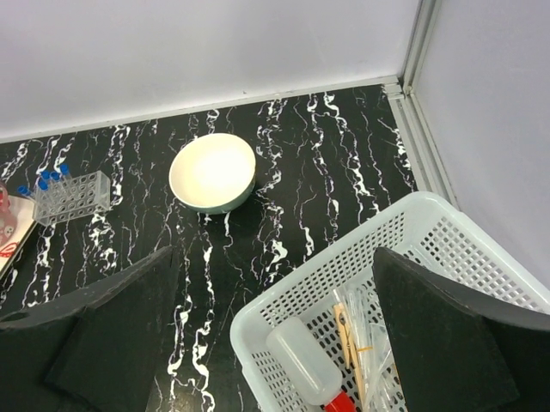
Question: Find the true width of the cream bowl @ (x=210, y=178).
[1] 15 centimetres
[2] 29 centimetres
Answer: [1]

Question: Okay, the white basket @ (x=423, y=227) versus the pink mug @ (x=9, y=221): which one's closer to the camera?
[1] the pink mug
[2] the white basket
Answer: [2]

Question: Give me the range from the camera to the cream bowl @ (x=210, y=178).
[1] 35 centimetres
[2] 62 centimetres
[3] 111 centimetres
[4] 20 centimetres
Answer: [2]

